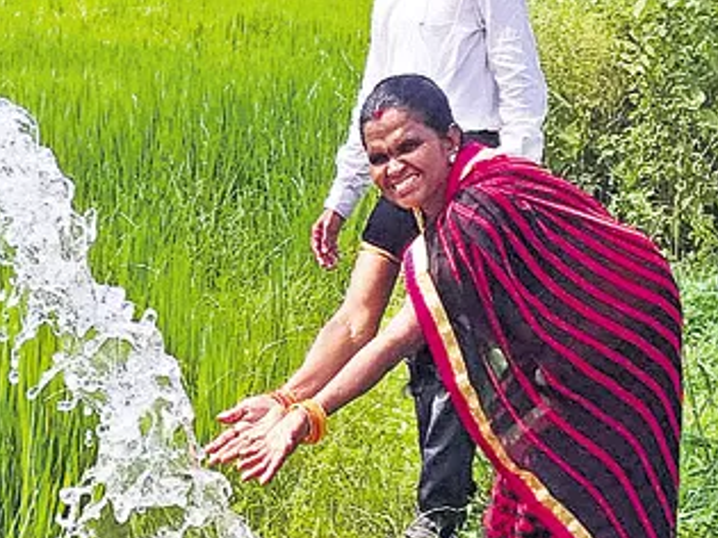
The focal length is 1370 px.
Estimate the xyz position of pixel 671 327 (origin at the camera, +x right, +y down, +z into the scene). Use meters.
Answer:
(0.46, 0.08, 2.05)

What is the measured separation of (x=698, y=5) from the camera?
5.55m

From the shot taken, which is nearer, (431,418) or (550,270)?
(550,270)

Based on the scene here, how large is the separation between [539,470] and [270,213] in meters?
2.56

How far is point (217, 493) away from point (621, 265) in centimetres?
92

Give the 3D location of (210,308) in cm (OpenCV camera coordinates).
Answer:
(-36, 10, 335)

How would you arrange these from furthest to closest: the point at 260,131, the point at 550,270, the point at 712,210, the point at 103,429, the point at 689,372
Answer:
the point at 712,210
the point at 260,131
the point at 689,372
the point at 103,429
the point at 550,270

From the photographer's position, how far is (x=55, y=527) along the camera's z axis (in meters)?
2.28

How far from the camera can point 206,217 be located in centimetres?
419

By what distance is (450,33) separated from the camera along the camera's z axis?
2.92 meters

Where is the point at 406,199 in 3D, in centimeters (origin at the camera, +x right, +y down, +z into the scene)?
(7, -10, 201)

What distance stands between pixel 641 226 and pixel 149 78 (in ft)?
6.83

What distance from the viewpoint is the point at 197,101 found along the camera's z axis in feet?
17.1

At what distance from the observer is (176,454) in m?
2.47

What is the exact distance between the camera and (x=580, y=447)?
200 centimetres

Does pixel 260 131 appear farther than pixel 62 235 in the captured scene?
Yes

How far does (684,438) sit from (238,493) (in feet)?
3.22

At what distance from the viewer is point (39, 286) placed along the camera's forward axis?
2.73 meters

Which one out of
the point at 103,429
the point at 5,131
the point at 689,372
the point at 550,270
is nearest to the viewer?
the point at 550,270

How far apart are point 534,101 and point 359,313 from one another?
64cm

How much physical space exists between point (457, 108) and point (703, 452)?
92cm

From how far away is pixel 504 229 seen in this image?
1886mm

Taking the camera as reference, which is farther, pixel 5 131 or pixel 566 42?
pixel 566 42
